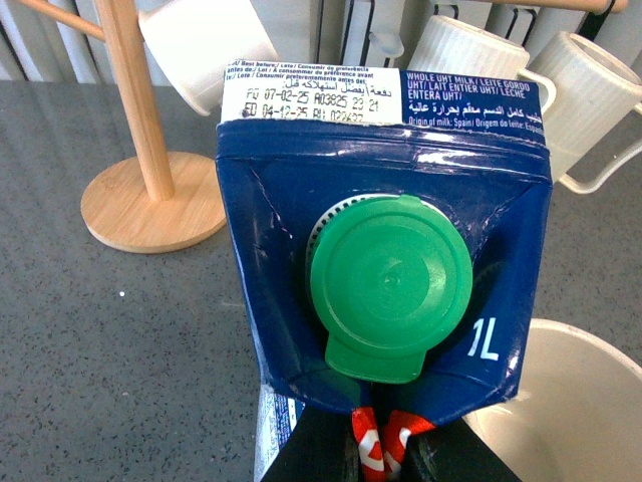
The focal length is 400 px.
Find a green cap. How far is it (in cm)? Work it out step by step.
Pixel: (391, 268)
Endpoints: (391, 197), (391, 383)
Size in pixels = 383 - 197 = 186 px
Physical size: about 3.3 cm
Depth = focal length * physical size / size in pixels = 400 * 3.3 / 186 = 7.1 cm
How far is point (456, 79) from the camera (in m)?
0.081
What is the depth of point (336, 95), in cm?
7.9
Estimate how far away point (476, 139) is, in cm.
7.6
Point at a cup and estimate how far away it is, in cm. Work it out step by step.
Pixel: (451, 47)
Endpoints: (419, 40), (552, 82)
Size in pixels = sqrt((552 - 419)^2 + (82 - 40)^2) = 139 px
Physical size: about 9.5 cm
Depth = focal length * physical size / size in pixels = 400 * 9.5 / 139 = 27.3 cm
